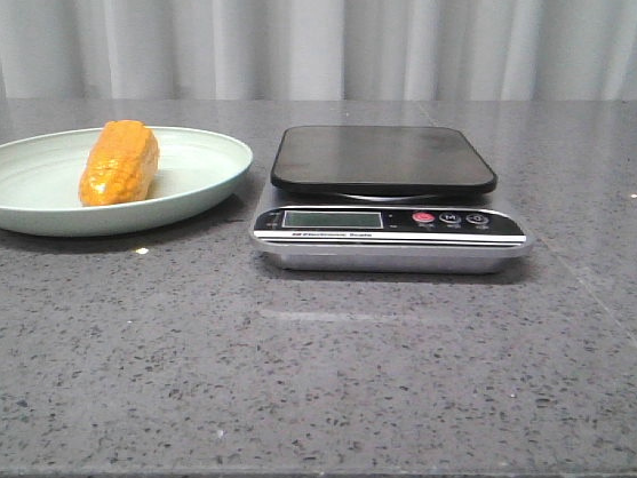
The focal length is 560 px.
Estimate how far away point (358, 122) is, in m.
0.85
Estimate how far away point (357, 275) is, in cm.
29.2
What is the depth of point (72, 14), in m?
0.80
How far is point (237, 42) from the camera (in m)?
0.74
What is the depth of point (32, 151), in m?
0.44
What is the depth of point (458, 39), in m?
0.79
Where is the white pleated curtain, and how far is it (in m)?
(8, 36), 0.735 m
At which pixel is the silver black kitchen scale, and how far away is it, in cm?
(379, 199), 33.1 cm
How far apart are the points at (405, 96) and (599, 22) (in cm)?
29.0
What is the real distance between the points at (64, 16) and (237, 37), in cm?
24.7
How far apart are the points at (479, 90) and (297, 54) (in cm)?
27.4
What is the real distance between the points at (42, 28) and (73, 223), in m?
0.57
